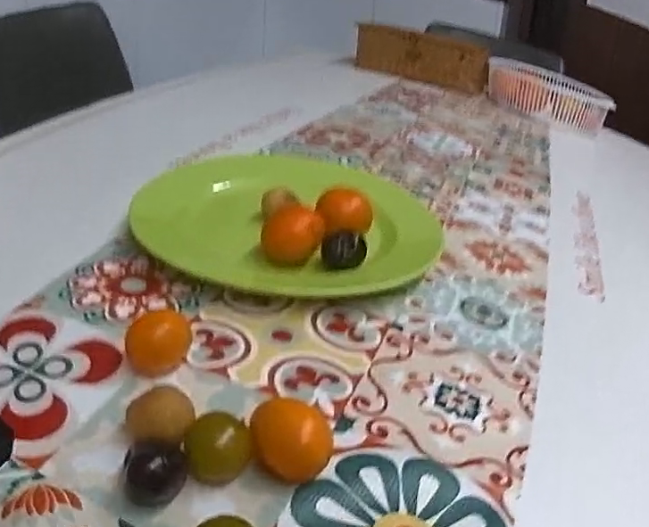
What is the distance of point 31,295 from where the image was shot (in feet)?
0.990

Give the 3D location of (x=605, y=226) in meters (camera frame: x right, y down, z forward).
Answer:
(0.302, -0.055, 0.539)

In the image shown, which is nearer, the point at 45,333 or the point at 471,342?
the point at 45,333

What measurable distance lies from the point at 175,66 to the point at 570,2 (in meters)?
1.644

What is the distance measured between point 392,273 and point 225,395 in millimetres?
130

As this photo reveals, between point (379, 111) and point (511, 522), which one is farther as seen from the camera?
point (379, 111)

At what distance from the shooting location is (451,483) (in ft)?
0.734

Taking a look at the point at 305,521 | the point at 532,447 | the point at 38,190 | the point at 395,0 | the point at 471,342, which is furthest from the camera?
the point at 395,0

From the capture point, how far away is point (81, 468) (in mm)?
199

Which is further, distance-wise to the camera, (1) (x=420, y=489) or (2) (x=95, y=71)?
(2) (x=95, y=71)

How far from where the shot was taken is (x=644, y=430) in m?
0.274

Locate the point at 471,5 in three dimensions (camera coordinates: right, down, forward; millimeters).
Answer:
(557, -944, 1788)

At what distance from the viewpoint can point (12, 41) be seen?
3.149ft

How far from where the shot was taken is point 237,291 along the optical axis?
0.326 metres

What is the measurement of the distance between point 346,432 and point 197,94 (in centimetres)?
65.2

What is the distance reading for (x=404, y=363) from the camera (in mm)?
290

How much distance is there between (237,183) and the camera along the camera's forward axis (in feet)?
1.456

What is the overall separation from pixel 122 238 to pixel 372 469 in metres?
0.245

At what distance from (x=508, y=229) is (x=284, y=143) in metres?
0.251

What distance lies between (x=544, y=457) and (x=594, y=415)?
57 mm

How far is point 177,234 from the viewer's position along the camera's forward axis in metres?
0.358

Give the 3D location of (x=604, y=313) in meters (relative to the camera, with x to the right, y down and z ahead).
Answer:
(0.213, 0.025, 0.379)

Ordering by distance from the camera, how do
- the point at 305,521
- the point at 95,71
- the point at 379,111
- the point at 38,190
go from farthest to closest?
1. the point at 95,71
2. the point at 379,111
3. the point at 38,190
4. the point at 305,521
